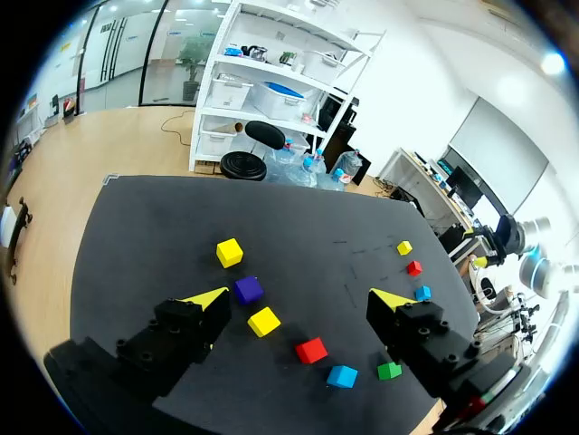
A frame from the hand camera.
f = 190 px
<question>The white wall @ 425,91 closer than 0.9 m to the lens?</question>
<answer>No</answer>
<question>Please give distance of the white wall @ 425,91 from point 406,119. No need to be exact. Reply in plain English.</question>
<answer>Straight line: 0.6 m.</answer>
<question>Is point 408,117 or is point 374,199 the farther one from the camera? Reply in plain English.</question>
<answer>The more distant is point 408,117.</answer>
<question>Compare point 340,304 with point 223,148: which one is closer to the camera? Reply in plain English.</question>
<answer>Pretty sure it's point 340,304.</answer>
<question>What's the camera's distance to point 406,119? No need to be exact. Reply in plain English.</question>
<answer>Looks like 2.2 m.</answer>
<question>Does point 185,255 fall at a range of less than 0.1 m from the camera?</question>
<answer>No</answer>
<question>what is distance of point 264,92 to the camera
No need to be exact. Reply in plain English.</question>
<answer>That's 1.2 m.</answer>
